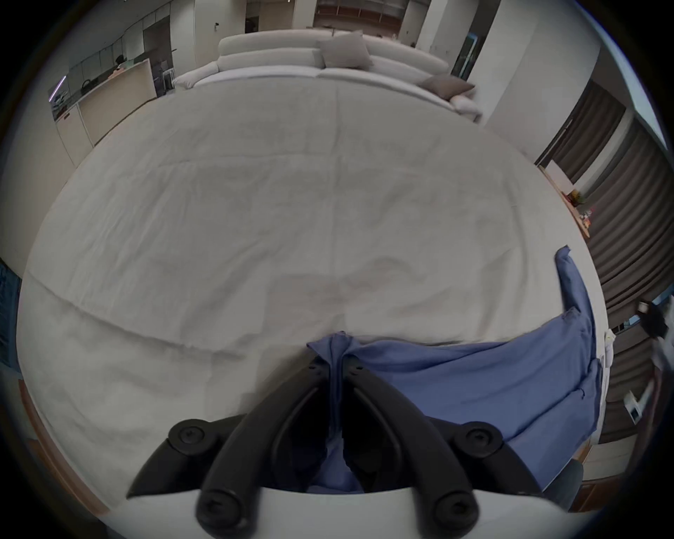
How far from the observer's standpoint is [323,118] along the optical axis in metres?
0.28

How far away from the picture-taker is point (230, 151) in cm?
20.6

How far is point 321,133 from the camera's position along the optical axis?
0.25 metres

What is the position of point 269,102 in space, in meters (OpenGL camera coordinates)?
(-0.137, 0.341, -0.296)

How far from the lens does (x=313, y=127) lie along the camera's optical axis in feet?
0.84

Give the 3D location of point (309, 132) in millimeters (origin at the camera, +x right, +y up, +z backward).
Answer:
(-42, 203, -247)

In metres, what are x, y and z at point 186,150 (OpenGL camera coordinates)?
(-0.221, 0.176, -0.201)

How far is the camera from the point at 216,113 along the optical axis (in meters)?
0.26

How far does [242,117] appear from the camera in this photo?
25.5 centimetres

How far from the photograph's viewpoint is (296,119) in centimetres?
26.4

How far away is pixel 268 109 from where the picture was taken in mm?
279

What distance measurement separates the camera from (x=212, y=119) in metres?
0.25
